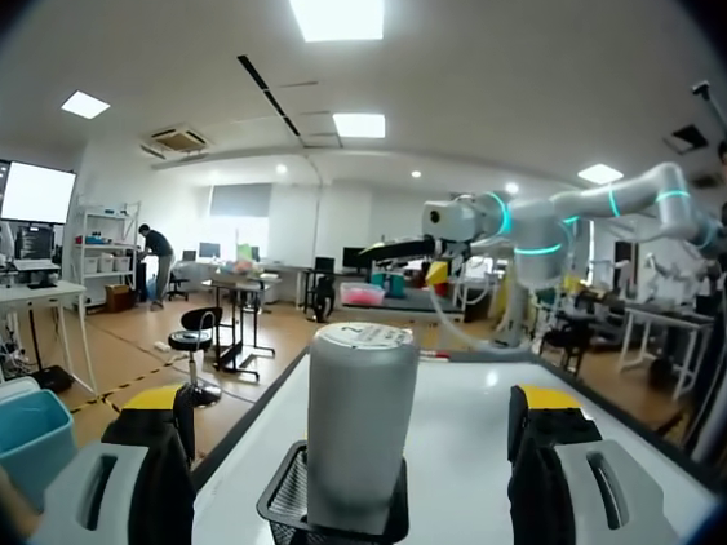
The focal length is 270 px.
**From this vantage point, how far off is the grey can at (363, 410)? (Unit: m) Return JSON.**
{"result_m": 0.10}

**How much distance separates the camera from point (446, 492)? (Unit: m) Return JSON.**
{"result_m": 0.21}

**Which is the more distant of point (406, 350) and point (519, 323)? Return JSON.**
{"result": "point (519, 323)"}

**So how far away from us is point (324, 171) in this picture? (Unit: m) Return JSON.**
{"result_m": 4.45}

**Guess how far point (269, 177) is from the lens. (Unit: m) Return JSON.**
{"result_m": 4.59}

